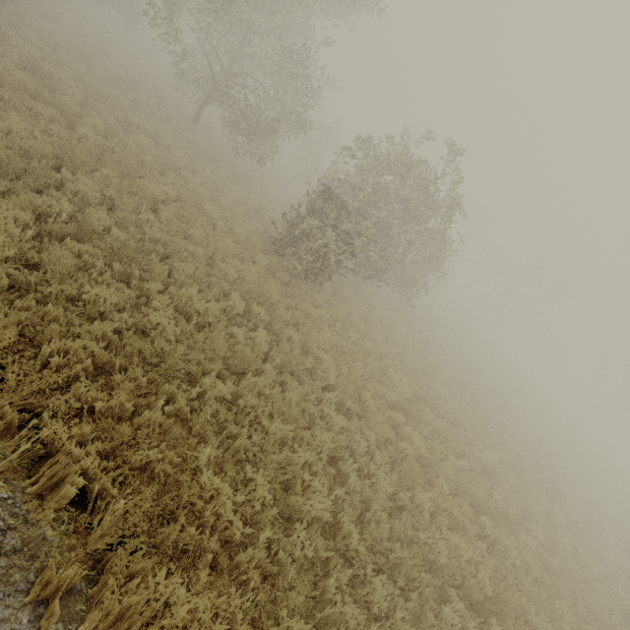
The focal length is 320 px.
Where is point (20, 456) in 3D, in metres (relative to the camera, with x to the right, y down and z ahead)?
(-3.16, 1.51, 3.38)

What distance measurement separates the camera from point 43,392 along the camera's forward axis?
13.4 ft

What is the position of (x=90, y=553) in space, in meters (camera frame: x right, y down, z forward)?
(-2.31, 2.45, 3.23)

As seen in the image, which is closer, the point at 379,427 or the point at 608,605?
the point at 379,427

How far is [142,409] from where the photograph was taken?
187 inches

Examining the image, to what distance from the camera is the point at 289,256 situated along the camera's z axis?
13.6m

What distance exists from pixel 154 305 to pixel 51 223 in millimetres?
2360

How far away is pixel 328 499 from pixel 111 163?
33.9ft

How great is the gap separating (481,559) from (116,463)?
7.35 m

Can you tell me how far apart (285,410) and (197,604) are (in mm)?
3153

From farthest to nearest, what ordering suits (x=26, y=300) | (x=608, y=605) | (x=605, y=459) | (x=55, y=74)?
1. (x=605, y=459)
2. (x=55, y=74)
3. (x=608, y=605)
4. (x=26, y=300)

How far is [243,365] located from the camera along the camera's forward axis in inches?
259

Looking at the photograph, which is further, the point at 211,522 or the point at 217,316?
the point at 217,316

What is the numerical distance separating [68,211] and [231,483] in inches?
251

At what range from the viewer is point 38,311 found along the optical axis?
464cm

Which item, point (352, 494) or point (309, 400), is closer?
point (352, 494)

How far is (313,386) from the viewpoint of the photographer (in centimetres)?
780

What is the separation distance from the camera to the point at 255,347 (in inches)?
287

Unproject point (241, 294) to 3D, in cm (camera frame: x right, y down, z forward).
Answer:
(-190, -52, 817)

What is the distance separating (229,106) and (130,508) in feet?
66.0

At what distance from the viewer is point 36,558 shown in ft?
9.02

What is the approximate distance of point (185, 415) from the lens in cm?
504

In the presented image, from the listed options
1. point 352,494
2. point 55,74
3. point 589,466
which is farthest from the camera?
point 589,466
